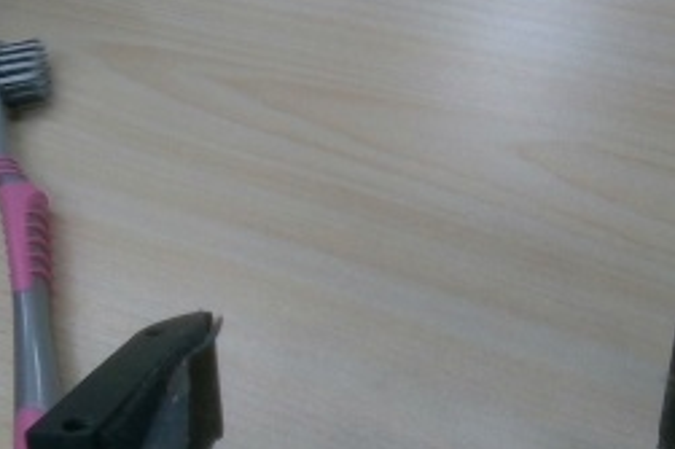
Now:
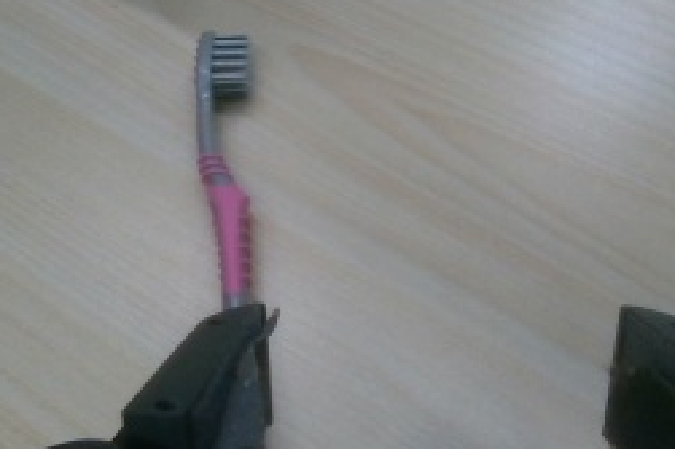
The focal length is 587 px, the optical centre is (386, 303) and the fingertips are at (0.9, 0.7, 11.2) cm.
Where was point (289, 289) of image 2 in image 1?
[101, 279]
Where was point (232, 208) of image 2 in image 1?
[20, 203]
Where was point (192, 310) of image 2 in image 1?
out of view
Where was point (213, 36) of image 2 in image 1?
out of view
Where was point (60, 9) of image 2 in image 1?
out of view
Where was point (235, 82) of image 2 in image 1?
[25, 84]
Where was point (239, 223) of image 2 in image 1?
[28, 217]
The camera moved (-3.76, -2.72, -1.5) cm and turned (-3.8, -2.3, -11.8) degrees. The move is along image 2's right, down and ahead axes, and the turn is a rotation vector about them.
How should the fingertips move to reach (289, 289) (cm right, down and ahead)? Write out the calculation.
In image 1: (101, 279)
Lens distortion: small
Corrected for the turn = (101, 279) rotated by (3.8, 2.3, 11.8) degrees = (142, 186)
Shift in x = 142 − 289 = -147 px
Pixels from centre = 142 − 386 = -244 px
Depth = (focal length × move right − pixels from centre × move ahead) / shift = (587 × (-3.76) − (-244) × (-1.5)) / (-147) = (-2207.12 − 366) / (-147) = -2573.12 / (-147) = 17.5 cm
Right of the camera = (x − centre x) × depth / focal length = (289 − 386) × 17.5 / 587 = -2.9 cm
Down from the camera = (y − centre y) × depth / focal length = (289 − 303) × 17.5 / 587 = -0.4 cm
Offset = (right, down, depth) − fingertips = (-2.9, -0.4, 17.5) − (0.9, 0.7, 11.2) = (-3.8, -1.1, 6.3) cm
If I closed now, would that point be between the fingertips? no
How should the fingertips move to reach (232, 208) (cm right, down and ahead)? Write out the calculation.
In image 1: (20, 203)
Lens distortion: small
Corrected for the turn = (20, 203) rotated by (3.8, 2.3, 11.8) degrees = (77, 95)
Shift in x = 77 − 232 = -155 px
Pixels from centre = 77 − 386 = -309 px
Depth = (focal length × move right − pixels from centre × move ahead) / shift = (587 × (-3.76) − (-309) × (-1.5)) / (-155) = (-2207.12 − 463.5) / (-155) = -2670.62 / (-155) = 17.2 cm
Right of the camera = (x − centre x) × depth / focal length = (232 − 386) × 17.2 / 587 = -4.5 cm
Down from the camera = (y − centre y) × depth / focal length = (208 − 303) × 17.2 / 587 = -2.8 cm
Offset = (right, down, depth) − fingertips = (-4.5, -2.8, 17.2) − (0.9, 0.7, 11.2) = (-5.4, -3.5, 6.0) cm
If I closed now, would that point be between the fingertips? no
